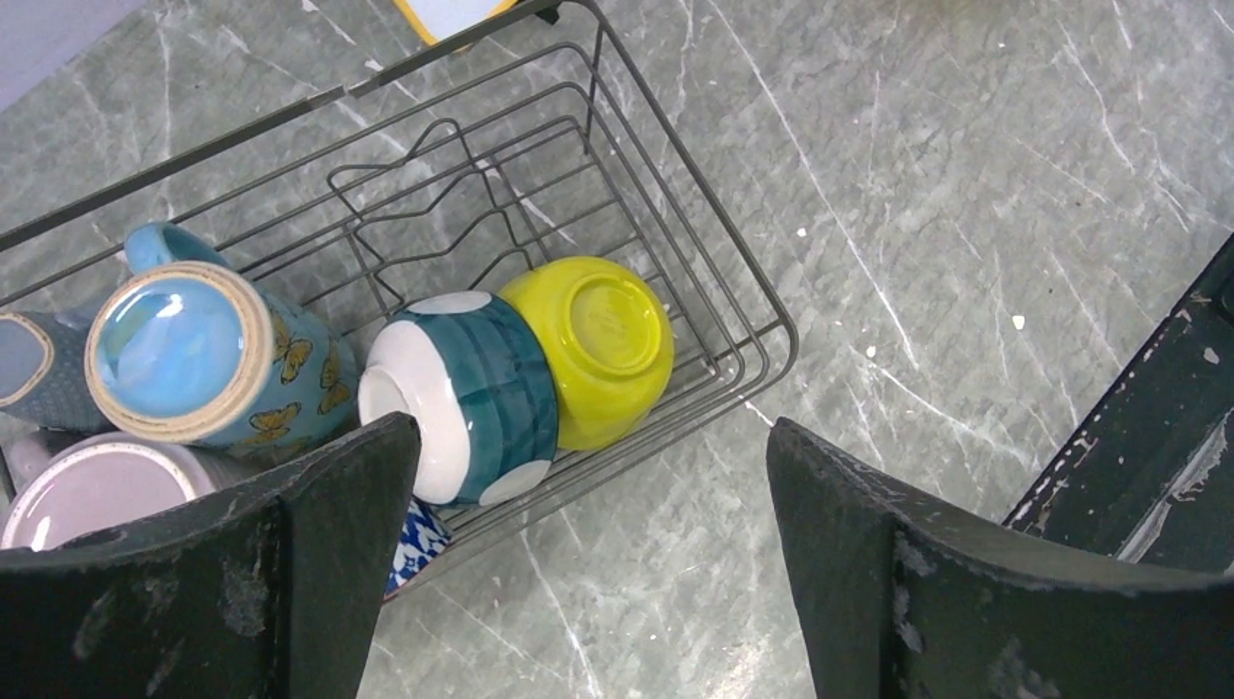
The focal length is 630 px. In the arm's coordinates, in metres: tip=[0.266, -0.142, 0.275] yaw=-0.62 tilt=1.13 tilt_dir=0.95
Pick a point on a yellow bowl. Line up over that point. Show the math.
Yellow bowl: at (588, 306)
Spot straight below the gripper: (605, 480)
Error right in the picture ~ -0.009 m
Error up in the picture ~ 0.085 m
Picture right, in the arm's axes = (cos(yaw), sin(yaw)) = (cos(-0.62), sin(-0.62)) = (0.814, -0.581)
Picture up, in the arm's axes = (-sin(yaw), cos(yaw)) = (0.581, 0.814)
Move = error right * picture right + error up * picture up = -0.009 * (0.814, -0.581) + 0.085 * (0.581, 0.814) = (0.042, 0.074) m
Target = tip + move = (0.266, -0.142) + (0.042, 0.074) = (0.308, -0.068) m
Distance to move = sqrt(0.042**2 + 0.074**2) = 0.085 m
Already lined up (within 0.02 m)? 0.085 >= 0.02, so no
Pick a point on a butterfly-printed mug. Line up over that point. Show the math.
Butterfly-printed mug: at (220, 370)
Spot straight below the gripper: (605, 480)
Error right in the picture ~ -0.172 m
Error up in the picture ~ 0.039 m
Picture right, in the arm's axes = (cos(yaw), sin(yaw)) = (cos(-0.62), sin(-0.62)) = (0.814, -0.581)
Picture up, in the arm's axes = (-sin(yaw), cos(yaw)) = (0.581, 0.814)
Move = error right * picture right + error up * picture up = -0.172 * (0.814, -0.581) + 0.039 * (0.581, 0.814) = (-0.117, 0.132) m
Target = tip + move = (0.266, -0.142) + (-0.117, 0.132) = (0.149, -0.010) m
Distance to move = sqrt((-0.117)**2 + 0.132**2) = 0.176 m
Already lined up (within 0.02 m)? 0.176 >= 0.02, so no
